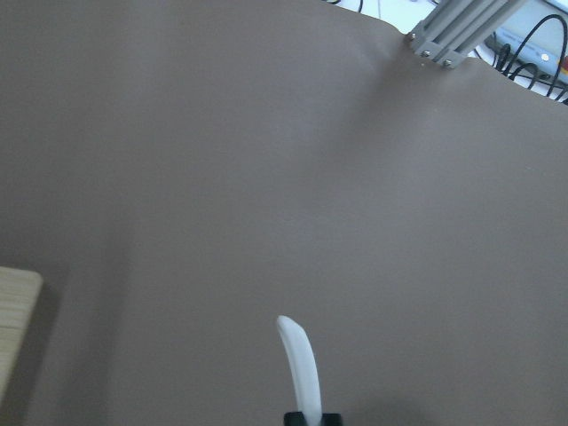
* **farther object (the spot at (x=314, y=254) | the spot at (x=7, y=238)):** The spot at (x=314, y=254)
* **deeper of the spot at (x=287, y=24) and the spot at (x=456, y=403):** The spot at (x=287, y=24)
* **range the spot at (x=395, y=246) to the spot at (x=7, y=238):** 29.7 cm
* **the spot at (x=389, y=171) observed depth:** 40.4 cm
* **camera-to-spot at (x=374, y=230) distance:** 37.1 cm
* **the spot at (x=395, y=246) camera range:** 37.3 cm
